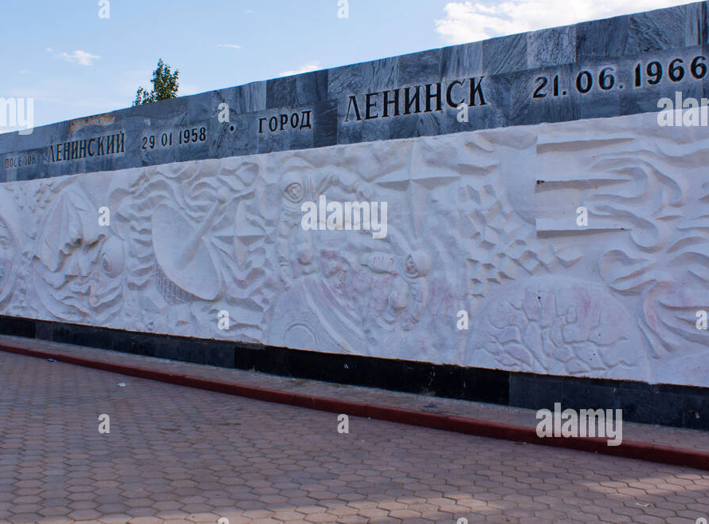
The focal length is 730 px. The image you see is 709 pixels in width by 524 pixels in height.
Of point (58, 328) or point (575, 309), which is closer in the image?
point (575, 309)

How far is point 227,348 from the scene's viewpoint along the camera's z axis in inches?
356

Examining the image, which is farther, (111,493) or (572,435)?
(572,435)

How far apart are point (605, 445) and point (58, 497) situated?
12.6 ft

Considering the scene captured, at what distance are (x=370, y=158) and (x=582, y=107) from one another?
7.36ft

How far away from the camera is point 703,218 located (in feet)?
18.9

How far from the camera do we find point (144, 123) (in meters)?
10.3

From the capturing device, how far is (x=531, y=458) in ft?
17.7

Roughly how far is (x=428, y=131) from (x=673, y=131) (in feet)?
7.77

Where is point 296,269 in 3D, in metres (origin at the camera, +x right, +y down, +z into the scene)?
(-0.66, 0.08, 8.27)

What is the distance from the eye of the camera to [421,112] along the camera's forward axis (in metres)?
7.46

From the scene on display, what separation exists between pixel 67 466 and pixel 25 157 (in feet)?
28.8

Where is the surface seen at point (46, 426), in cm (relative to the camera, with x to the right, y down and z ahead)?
(-260, 139, 613)

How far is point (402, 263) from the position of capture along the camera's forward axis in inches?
291

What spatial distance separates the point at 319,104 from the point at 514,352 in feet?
11.8

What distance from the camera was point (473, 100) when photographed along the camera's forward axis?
7.11 metres

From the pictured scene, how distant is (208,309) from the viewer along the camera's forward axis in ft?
30.2

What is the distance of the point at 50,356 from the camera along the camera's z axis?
1017 centimetres

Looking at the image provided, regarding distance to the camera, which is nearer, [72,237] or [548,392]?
[548,392]

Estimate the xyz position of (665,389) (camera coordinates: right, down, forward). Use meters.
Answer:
(2.52, 1.03, 5.96)

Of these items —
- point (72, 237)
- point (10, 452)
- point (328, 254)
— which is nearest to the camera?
point (10, 452)

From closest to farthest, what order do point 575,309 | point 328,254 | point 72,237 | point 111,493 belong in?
point 111,493, point 575,309, point 328,254, point 72,237

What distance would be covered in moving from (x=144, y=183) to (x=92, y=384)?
9.73 ft
